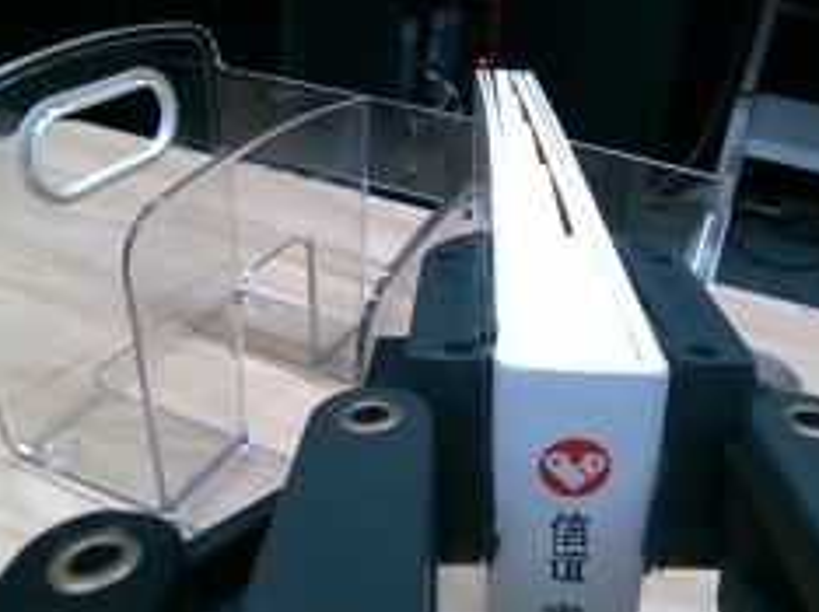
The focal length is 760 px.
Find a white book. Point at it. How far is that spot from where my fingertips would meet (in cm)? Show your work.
Where the fingertips would meet: at (545, 320), depth ≈ 11.2 cm
White book: at (575, 365), depth ≈ 7.4 cm
Forward = object depth - fingertip depth = 7.4 - 11.2 = -3.8 cm
Right of the fingertips ≈ 0.0 cm
Down from the fingertips ≈ 0.2 cm
Distance = √(forward² + right² + down²) = √((-3.8)² + 0.0² + 0.2²) = 3.8 cm
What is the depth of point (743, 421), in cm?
7.7
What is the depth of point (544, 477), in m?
0.08
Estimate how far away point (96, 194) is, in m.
0.30
